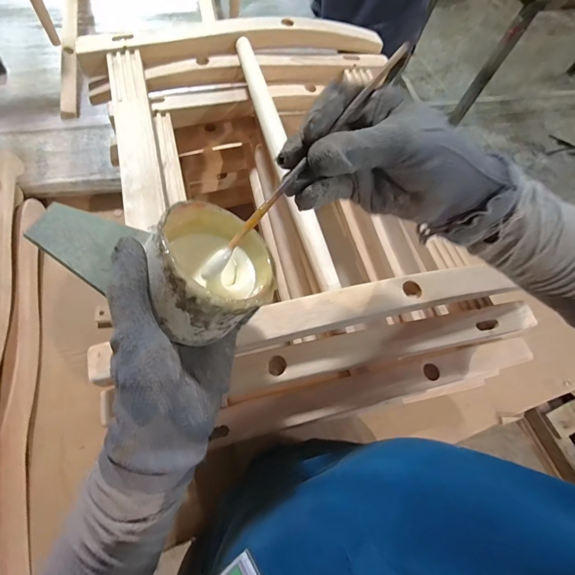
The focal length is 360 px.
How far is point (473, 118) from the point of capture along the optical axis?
2.13m

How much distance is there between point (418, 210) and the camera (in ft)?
0.79

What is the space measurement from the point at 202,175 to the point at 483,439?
4.687 feet

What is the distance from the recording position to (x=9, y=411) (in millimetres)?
541

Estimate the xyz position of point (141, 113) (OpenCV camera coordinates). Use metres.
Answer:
(-0.183, -0.218, 0.415)

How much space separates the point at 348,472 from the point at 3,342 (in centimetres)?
55.6

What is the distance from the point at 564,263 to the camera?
27.3cm

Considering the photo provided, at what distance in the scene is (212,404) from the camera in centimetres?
22.8

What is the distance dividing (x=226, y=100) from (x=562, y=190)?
2307mm

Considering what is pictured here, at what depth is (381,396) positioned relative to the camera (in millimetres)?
381

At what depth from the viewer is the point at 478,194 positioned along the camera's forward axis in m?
0.23

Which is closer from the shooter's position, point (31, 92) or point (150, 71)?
point (150, 71)

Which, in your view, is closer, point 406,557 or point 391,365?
point 406,557

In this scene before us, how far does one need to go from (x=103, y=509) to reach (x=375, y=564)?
0.533ft

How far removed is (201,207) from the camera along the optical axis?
0.23m

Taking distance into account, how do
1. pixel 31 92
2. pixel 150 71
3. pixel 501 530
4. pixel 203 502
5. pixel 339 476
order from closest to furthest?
pixel 501 530 → pixel 339 476 → pixel 150 71 → pixel 203 502 → pixel 31 92

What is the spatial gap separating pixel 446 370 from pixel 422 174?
0.26 m

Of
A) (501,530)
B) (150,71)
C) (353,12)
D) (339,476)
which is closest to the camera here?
(501,530)

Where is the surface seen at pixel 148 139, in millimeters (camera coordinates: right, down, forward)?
(-168, -178, 402)

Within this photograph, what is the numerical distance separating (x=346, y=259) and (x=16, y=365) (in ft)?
2.08

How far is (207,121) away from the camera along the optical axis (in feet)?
1.65

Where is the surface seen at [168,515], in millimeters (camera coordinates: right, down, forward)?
(-78, 145, 238)

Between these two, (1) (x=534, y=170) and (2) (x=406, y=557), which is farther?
(1) (x=534, y=170)
